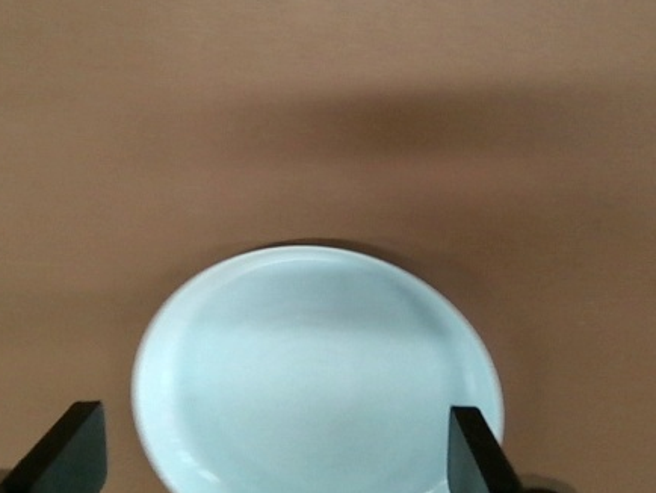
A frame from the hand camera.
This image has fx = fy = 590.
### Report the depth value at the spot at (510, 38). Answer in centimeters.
Roughly 24.4 centimeters.

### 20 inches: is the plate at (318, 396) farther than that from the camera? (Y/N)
N

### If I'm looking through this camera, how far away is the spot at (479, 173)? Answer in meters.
The depth is 0.265 meters.

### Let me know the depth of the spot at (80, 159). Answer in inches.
That's 11.3 inches.

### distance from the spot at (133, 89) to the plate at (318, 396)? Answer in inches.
I'd say 7.1 inches.

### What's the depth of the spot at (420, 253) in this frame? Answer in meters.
It's 0.281 meters away.

